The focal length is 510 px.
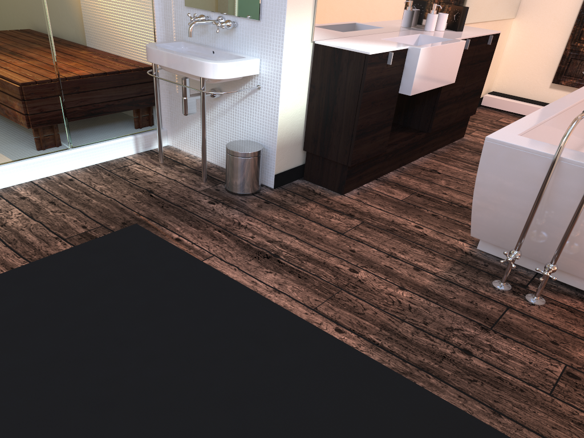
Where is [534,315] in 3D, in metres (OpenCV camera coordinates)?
(1.06, 0.33, 2.21)

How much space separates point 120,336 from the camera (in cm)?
77

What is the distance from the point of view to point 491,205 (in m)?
2.36

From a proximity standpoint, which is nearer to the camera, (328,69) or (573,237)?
(573,237)

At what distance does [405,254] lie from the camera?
257 centimetres

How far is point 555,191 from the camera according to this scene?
2.11 meters

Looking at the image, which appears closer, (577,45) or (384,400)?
(384,400)

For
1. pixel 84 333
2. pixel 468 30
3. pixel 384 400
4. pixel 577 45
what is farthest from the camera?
pixel 577 45

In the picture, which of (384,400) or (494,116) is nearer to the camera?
(384,400)

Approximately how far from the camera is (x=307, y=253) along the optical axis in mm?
2510

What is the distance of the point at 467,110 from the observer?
161 inches

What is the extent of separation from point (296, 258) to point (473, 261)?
2.97 feet

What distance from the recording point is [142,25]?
316 cm

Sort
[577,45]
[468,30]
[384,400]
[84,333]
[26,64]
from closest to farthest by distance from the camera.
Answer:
[384,400], [84,333], [26,64], [468,30], [577,45]

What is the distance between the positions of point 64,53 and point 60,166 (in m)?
0.66

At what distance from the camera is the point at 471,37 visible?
355 centimetres

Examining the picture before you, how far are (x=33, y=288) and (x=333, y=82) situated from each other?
7.64 ft

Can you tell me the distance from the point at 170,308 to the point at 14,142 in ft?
8.28

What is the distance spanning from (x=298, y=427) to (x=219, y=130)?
9.22ft

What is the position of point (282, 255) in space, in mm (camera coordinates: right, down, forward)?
(-49, 78, 2477)

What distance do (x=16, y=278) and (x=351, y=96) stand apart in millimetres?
2276

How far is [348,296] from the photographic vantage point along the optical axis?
7.31 ft

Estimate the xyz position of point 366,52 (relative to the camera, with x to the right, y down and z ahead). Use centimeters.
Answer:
(39, -98, 266)
